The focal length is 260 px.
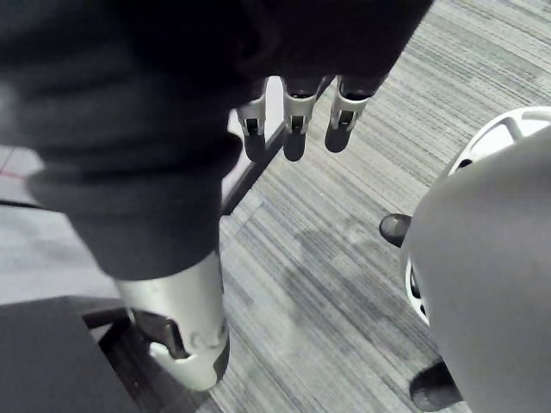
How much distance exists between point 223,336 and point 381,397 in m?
0.634

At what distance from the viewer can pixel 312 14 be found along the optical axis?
0.046 m

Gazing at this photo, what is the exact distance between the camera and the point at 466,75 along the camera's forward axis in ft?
1.958

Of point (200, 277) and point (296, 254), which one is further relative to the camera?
point (296, 254)

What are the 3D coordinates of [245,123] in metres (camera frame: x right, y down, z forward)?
(-0.013, -0.051, 0.145)

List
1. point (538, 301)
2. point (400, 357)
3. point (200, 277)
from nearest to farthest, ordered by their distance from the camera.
1. point (200, 277)
2. point (538, 301)
3. point (400, 357)

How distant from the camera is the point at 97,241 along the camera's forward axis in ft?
0.184

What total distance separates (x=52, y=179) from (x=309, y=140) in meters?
0.698

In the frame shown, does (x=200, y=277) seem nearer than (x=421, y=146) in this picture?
Yes

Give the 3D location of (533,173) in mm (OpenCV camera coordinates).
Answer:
(134, -21, 130)

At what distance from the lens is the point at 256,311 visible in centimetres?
67.7

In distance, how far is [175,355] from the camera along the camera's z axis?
0.238ft

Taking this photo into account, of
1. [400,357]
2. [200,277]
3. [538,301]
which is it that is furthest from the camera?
[400,357]

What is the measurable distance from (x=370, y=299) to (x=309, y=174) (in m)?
0.338

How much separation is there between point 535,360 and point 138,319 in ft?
0.552

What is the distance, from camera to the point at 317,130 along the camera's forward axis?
696mm

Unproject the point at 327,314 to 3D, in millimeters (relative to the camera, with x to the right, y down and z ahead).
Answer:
(139, 234, 614)

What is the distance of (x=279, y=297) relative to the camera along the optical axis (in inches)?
26.05

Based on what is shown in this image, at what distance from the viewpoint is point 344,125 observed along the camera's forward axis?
147mm

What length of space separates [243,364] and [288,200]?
43.7 centimetres

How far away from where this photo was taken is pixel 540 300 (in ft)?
0.379

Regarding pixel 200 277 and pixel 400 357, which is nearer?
pixel 200 277

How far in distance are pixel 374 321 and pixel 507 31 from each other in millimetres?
727
